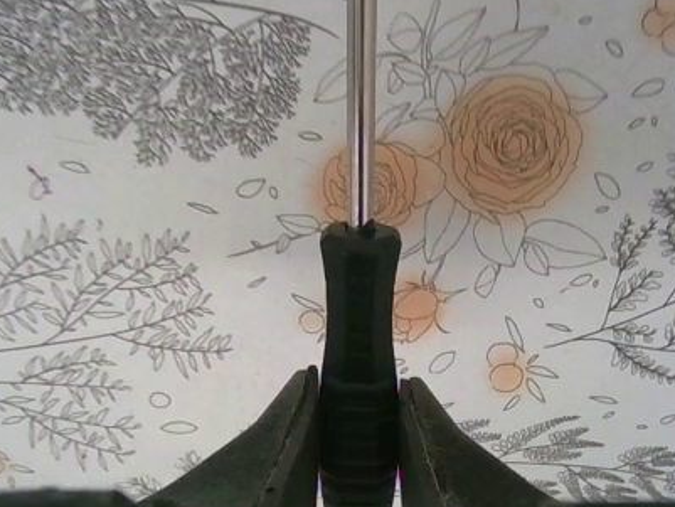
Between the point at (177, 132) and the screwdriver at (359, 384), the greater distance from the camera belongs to the point at (177, 132).
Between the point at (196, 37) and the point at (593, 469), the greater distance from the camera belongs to the point at (593, 469).
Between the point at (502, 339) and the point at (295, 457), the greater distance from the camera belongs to the point at (502, 339).
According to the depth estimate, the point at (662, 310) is 20 centimeters from the camera.
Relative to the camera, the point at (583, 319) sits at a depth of 20 centimeters.
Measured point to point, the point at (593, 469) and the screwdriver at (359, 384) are 12 centimeters apart.
